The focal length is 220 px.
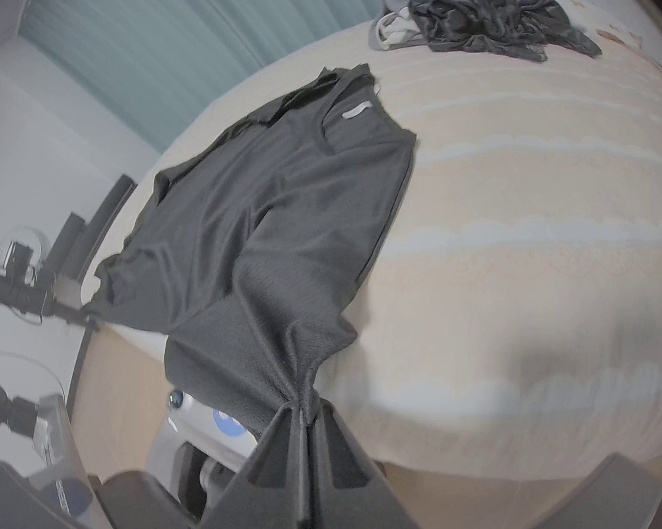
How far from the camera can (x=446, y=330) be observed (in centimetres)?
9.3

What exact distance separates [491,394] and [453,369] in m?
0.02

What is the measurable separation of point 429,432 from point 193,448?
47.8 cm

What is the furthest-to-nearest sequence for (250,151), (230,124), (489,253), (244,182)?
(230,124) → (250,151) → (244,182) → (489,253)

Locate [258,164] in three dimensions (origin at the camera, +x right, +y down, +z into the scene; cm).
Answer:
(-8.1, -11.7, 23.8)

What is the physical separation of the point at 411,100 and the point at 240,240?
22.0 centimetres

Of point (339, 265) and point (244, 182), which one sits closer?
point (339, 265)

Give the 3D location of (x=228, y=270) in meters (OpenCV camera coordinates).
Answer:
(-0.084, 0.004, 0.171)

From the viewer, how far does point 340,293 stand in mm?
109

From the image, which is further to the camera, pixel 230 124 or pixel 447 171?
pixel 230 124

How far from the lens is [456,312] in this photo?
9.5 cm

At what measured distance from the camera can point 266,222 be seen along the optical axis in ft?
0.53

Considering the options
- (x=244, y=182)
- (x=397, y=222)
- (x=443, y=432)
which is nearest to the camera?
(x=443, y=432)

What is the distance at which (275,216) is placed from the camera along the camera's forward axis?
0.16 m

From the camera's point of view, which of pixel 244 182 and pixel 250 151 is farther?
pixel 250 151

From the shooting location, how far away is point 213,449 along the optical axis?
0.883 ft

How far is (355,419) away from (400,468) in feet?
0.11

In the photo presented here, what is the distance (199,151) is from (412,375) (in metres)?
0.61

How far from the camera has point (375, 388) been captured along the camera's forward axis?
3.68 inches

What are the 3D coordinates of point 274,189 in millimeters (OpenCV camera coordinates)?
(-48, -66, 184)

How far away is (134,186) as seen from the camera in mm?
1769

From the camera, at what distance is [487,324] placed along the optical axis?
0.284 feet

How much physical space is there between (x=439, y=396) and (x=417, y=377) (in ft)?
0.04
